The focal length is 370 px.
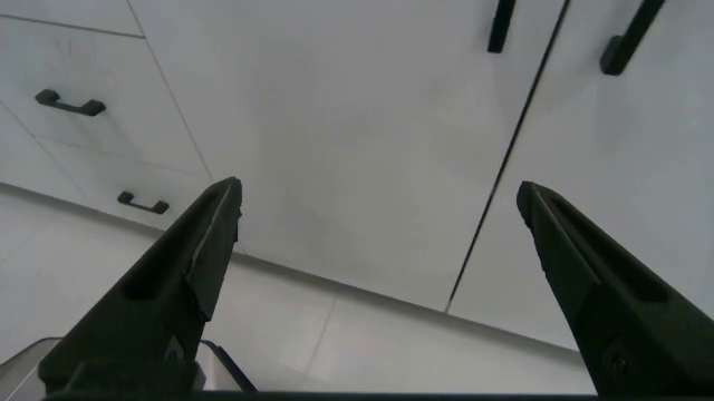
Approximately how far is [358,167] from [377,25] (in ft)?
0.585

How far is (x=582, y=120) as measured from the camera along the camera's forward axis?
31.7 cm

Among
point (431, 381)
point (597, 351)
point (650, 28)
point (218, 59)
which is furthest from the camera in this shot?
point (431, 381)

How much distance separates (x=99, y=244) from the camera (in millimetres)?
858

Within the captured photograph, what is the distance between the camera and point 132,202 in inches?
27.82

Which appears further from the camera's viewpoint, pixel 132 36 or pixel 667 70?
pixel 132 36

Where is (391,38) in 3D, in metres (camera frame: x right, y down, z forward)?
(0.029, -0.136, 0.306)

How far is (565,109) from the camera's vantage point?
31.3cm

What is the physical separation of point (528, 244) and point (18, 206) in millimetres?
1187

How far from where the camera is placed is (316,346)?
2.306ft

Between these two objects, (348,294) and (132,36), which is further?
(348,294)

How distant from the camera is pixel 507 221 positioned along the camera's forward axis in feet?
1.457

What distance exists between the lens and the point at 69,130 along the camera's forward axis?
0.571 m

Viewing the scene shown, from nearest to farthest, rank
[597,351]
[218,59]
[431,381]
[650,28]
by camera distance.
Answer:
1. [597,351]
2. [650,28]
3. [218,59]
4. [431,381]

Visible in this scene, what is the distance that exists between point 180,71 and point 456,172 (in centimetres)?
32.6

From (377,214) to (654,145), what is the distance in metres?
0.306

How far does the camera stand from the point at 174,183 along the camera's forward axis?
602 millimetres

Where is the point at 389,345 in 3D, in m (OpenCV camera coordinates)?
(0.064, 0.278, 0.700)

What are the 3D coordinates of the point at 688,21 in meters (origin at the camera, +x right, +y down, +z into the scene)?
(0.221, -0.119, 0.243)

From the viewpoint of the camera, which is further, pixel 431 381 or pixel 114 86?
pixel 431 381

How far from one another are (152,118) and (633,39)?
516 mm

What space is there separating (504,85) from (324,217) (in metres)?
0.324

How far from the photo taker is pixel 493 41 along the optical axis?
0.892ft
